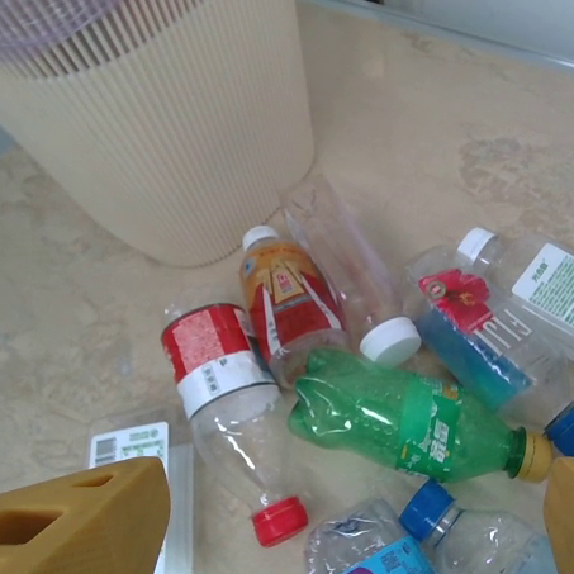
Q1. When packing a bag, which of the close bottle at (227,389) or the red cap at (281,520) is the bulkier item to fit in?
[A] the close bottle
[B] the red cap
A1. A

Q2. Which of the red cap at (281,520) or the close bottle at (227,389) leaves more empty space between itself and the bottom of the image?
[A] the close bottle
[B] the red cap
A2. A

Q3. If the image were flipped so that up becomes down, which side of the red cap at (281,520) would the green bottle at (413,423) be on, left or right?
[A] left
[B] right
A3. B

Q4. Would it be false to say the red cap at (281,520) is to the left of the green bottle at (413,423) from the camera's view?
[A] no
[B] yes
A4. A

